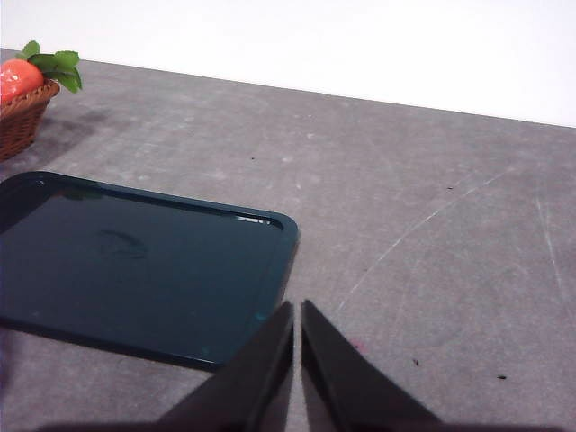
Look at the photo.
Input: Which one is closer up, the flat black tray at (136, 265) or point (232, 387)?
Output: Point (232, 387)
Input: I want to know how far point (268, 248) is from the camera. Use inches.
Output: 13.0 inches
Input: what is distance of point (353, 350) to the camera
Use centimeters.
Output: 8.8 centimeters
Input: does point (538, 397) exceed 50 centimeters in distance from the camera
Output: No
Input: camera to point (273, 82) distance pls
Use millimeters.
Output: 721 millimeters
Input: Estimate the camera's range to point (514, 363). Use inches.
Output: 10.3 inches
